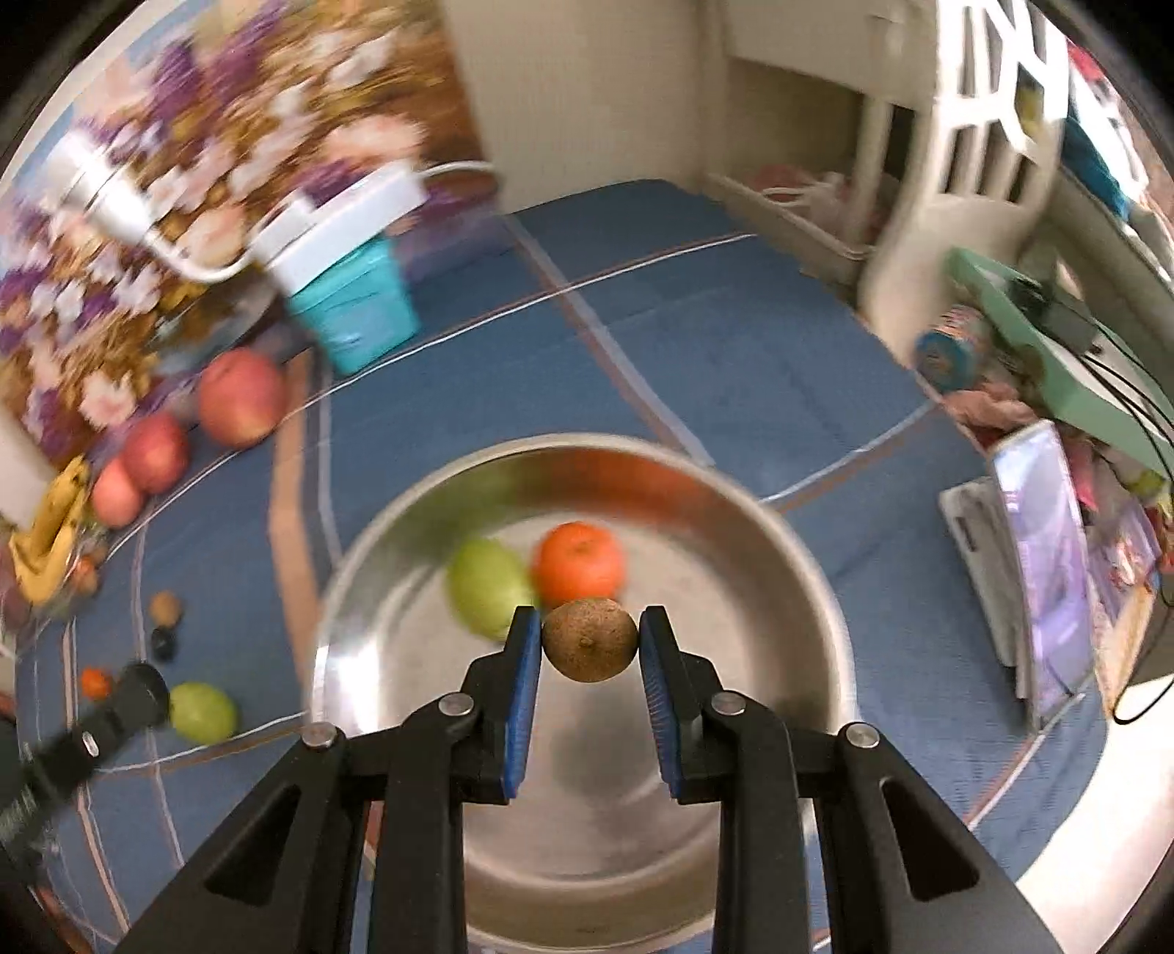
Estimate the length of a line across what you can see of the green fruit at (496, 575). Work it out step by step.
Physical size ≈ 4.0 cm
Edges: (457, 619), (518, 552)
Size in the image = √((518 − 457)² + (619 − 552)²) = 91 px
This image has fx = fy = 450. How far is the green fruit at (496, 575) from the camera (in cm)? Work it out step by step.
Depth = focal length × physical size ÷ size in the image = 450 × 4.0 ÷ 91 = 19.8 cm
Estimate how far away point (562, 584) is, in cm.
18.4
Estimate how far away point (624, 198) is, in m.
0.393
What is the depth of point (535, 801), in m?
0.167
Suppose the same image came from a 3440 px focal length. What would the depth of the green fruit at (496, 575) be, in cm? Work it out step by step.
Depth = focal length × physical size ÷ size in the image = 3440 × 4.0 ÷ 91 = 151.2 cm
